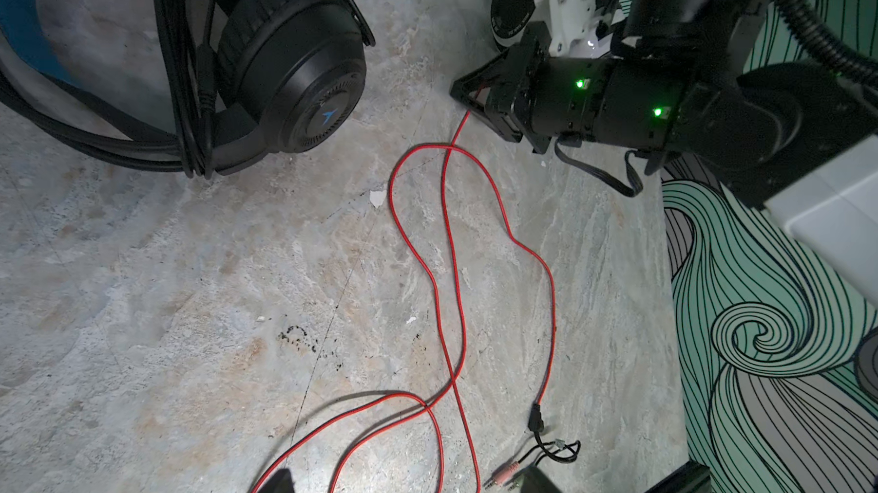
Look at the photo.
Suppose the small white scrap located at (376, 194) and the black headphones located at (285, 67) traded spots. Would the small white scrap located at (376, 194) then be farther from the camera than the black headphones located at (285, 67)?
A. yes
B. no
B

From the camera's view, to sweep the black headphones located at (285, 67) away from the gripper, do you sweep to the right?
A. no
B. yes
A

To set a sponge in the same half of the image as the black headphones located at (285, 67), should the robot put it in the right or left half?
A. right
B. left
B

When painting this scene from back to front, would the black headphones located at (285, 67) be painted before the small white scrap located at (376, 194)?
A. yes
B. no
B

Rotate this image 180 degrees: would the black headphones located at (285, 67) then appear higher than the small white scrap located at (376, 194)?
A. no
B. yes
A

